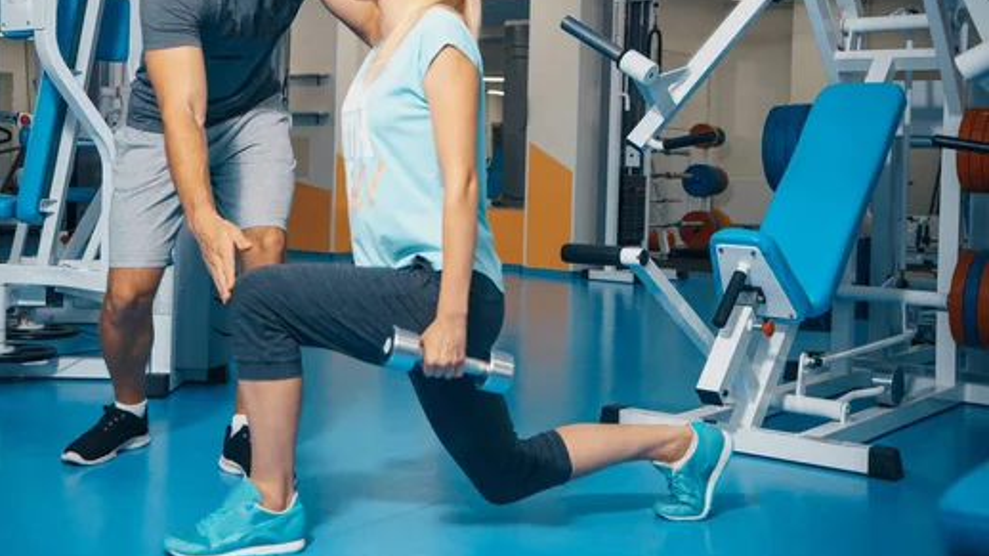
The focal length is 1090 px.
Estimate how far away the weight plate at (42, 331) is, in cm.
433.2
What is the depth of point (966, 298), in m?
3.27
